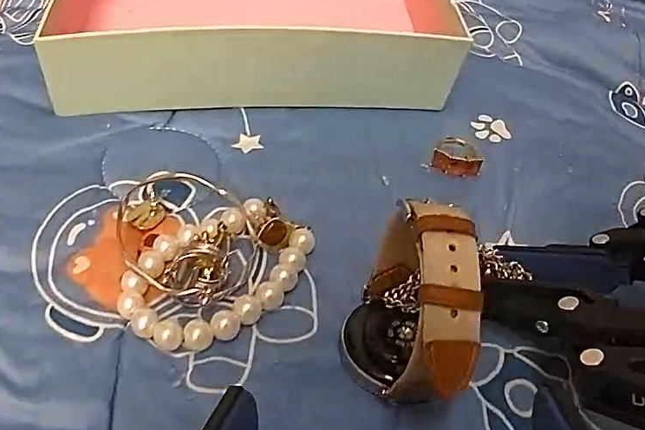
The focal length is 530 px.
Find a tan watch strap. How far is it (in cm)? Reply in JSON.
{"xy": [430, 242], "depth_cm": 14.1}
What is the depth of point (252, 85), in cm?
22.7
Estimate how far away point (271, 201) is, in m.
0.200
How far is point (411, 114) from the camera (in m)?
0.261
